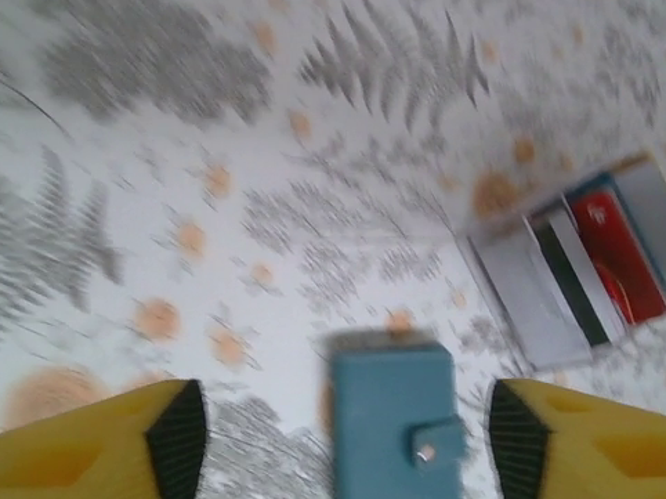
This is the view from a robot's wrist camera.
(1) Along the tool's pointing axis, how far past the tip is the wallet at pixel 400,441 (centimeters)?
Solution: Approximately 13.2 cm.
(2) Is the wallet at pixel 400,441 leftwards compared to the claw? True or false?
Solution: False.
